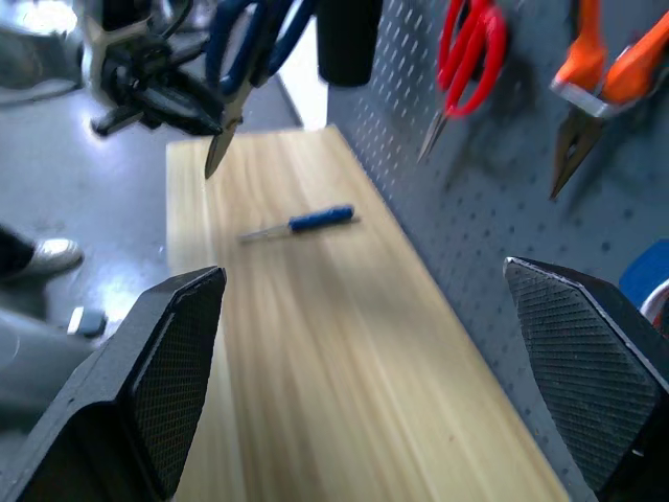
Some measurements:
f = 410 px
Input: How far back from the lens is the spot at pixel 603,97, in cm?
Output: 20.2 cm.
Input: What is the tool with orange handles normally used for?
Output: Gripping or bending small things
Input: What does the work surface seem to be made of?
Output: Light-coloured wood
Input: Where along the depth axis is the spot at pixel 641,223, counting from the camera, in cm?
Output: 21.1 cm.
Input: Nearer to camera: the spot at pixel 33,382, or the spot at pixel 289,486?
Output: The spot at pixel 289,486.
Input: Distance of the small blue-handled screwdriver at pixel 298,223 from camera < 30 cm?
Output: No.
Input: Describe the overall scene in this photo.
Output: A gripper with two black, textured jaws hovers over a light workbench beside a grey perforated board. A blue-handled screwdriver lies on the bench, while red-handled scissors and orange-handled pliers hang by the board. Another robotic gripper appears at the upper left, near a pair of blue-handled scissors, with a grey floor below.
